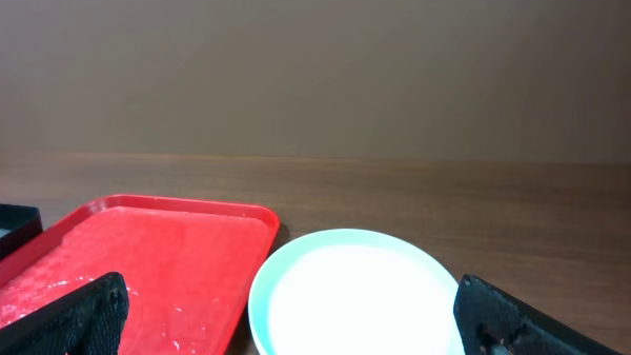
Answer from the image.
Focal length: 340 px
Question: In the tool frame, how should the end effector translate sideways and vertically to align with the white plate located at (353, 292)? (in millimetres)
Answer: Go 58 mm to the right and 175 mm down.

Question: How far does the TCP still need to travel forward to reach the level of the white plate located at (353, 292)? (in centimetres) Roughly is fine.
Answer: 17 cm forward.

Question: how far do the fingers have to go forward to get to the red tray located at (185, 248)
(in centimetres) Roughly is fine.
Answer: About 26 cm.

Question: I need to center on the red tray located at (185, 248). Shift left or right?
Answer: Left.

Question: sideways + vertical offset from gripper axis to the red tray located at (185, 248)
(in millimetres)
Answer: Aligning the claw with the red tray located at (185, 248) in the tool frame takes 128 mm to the left and 188 mm down.

